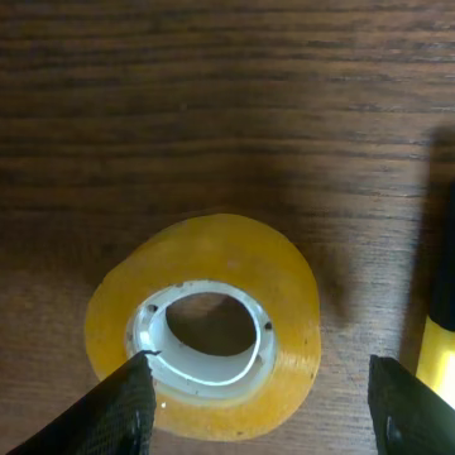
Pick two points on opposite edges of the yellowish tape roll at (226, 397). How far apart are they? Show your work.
Physical span ≈ 5.2 cm
Edge pixels: (130, 255), (302, 400)
Apparent span = √((302 - 130)² + (400 - 255)²) = 225 px
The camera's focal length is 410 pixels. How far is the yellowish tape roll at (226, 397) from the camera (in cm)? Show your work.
Depth = focal length · physical span / apparent span = 410 · 5.2 / 225 = 9.5 cm
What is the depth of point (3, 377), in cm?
13.0
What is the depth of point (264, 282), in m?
0.089
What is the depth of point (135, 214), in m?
0.107
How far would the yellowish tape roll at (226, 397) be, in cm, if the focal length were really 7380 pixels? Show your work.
Depth = focal length · physical span / apparent span = 7380 · 5.2 / 225 = 170.6 cm
